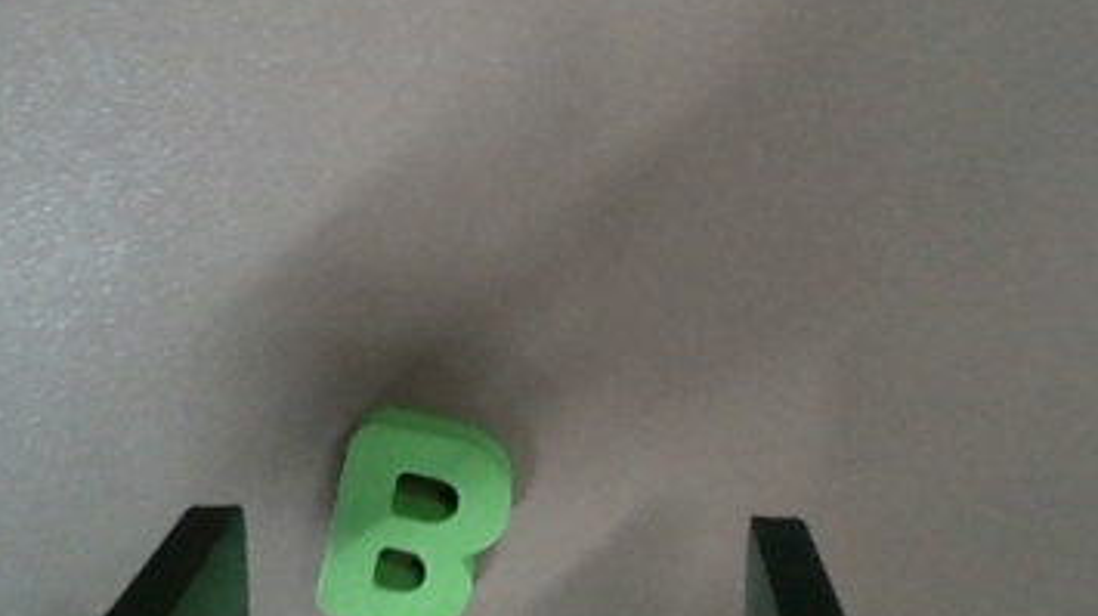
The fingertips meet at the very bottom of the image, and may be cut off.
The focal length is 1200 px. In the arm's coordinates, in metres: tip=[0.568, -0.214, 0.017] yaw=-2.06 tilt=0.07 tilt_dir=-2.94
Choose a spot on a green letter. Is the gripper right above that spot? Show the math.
Green letter: at (425, 481)
Spot straight below the gripper: (496, 558)
Error right in the picture ≈ -0.010 m
Error up in the picture ≈ 0.010 m
Picture right, in the arm's axes = (cos(yaw), sin(yaw)) = (cos(-2.06), sin(-2.06)) = (-0.470, -0.883)
Picture up, in the arm's axes = (-sin(yaw), cos(yaw)) = (0.883, -0.470)
Move = error right × picture right + error up × picture up = -0.010 × (-0.470, -0.883) + 0.010 × (0.883, -0.470) = (0.014, 0.004) m
Goal = tip + move = (0.568, -0.214) + (0.014, 0.004) = (0.582, -0.210) m
Length of the move = √(0.014² + 0.004²) = 0.015 m
Lined up (within 0.02 m)? 0.015 < 0.02, so yes
